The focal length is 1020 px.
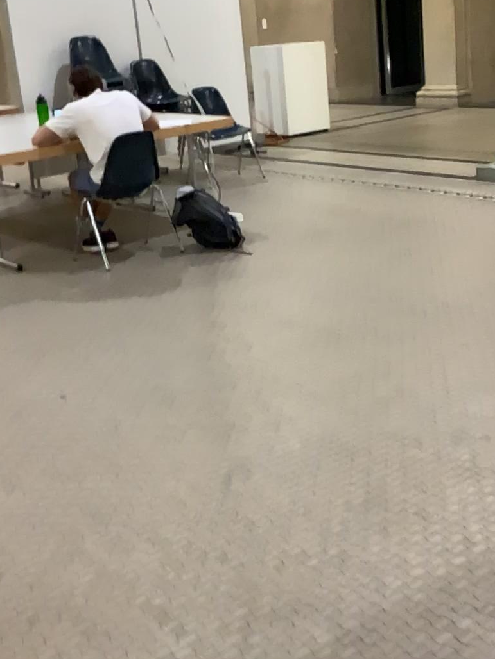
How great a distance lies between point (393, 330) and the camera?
4626 millimetres

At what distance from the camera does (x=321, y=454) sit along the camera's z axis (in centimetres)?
345

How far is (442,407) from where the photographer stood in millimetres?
3750

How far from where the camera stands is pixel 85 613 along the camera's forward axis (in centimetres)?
267

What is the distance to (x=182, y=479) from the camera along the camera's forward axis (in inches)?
132

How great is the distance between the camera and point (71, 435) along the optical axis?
149 inches

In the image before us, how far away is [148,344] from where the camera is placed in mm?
4707

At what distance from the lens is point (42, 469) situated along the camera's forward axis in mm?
3524
